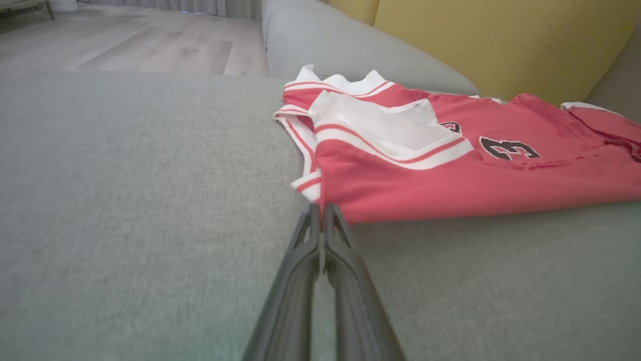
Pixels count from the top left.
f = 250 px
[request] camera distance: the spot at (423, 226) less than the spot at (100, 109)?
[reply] yes
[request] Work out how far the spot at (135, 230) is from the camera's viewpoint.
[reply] 127 millimetres
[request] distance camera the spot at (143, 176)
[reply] 156 millimetres
